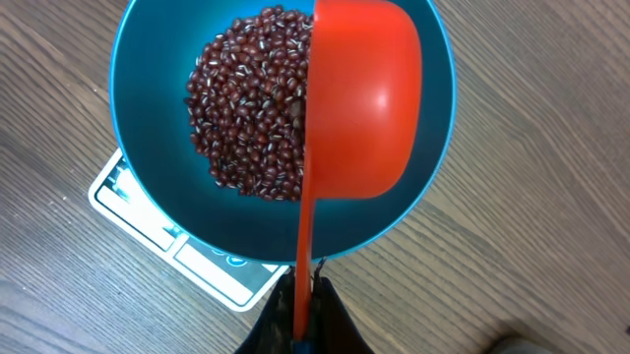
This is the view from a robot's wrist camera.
(1) Which one is closer up, the spot at (214, 115) or the spot at (161, 186)?
Solution: the spot at (161, 186)
(2) Camera-to-spot at (477, 297) range?
Solution: 28.4 centimetres
(3) Depth to the spot at (86, 337), please.
Solution: 26.1 centimetres
(4) In this picture, how far from the camera is the spot at (196, 206)?
Solution: 17.8 centimetres
(5) Find the distance between the spot at (487, 255) and the camera.
Solution: 28.1 centimetres
